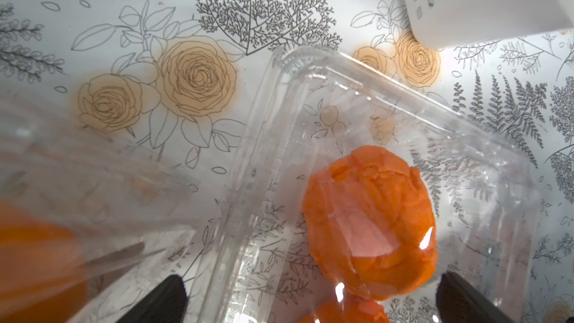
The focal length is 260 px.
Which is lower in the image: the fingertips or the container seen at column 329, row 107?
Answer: the fingertips
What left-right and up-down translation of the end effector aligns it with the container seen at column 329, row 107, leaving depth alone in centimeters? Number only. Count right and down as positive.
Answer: 1.3, -3.1
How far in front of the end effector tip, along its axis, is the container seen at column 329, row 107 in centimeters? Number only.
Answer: 8.9
